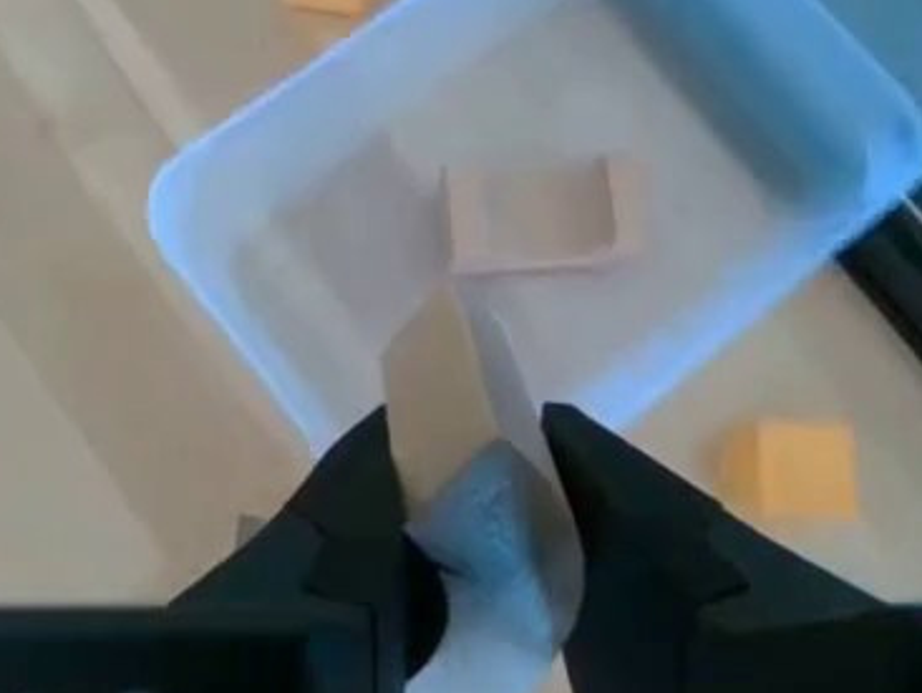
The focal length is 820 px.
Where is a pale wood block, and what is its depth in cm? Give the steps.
Location: (527, 220)
Opposite edges: (543, 178), (551, 268)
Apparent size = √((551 − 543)² + (268 − 178)²) = 90 px
Physical size ≈ 3.1 cm
Distance = focal length × physical size / apparent size = 820 × 3.1 / 90 = 28.2 cm
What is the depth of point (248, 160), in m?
0.23
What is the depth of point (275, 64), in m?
0.29
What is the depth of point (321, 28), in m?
0.29
